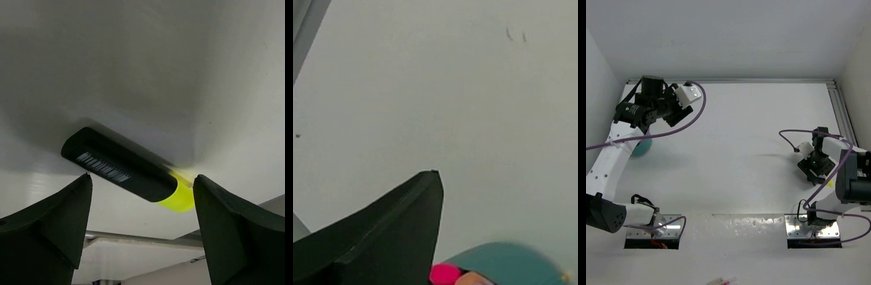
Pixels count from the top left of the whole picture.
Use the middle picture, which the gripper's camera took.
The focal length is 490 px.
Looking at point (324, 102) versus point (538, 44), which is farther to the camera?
point (324, 102)

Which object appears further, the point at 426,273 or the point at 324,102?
the point at 324,102

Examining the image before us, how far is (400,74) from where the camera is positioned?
0.540 m

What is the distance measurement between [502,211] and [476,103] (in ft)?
0.355

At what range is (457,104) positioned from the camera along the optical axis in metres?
0.499

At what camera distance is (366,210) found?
0.116 meters

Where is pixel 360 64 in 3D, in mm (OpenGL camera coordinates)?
(-81, 87, -574)

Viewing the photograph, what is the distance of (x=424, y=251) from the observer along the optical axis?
13.5 cm

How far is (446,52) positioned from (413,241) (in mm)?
394

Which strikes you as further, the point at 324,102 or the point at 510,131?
the point at 324,102

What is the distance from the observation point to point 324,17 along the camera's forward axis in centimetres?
59.9

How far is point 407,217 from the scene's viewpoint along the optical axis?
119 mm

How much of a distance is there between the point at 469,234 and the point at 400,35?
0.219m

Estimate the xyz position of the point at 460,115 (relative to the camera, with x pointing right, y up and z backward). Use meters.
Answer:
(0.026, 0.026, -0.498)

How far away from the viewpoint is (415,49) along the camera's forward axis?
1.718 ft

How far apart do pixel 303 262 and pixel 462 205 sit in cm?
42.7

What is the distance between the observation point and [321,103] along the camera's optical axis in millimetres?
619

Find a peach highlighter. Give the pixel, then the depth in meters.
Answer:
(468,283), 0.373 meters
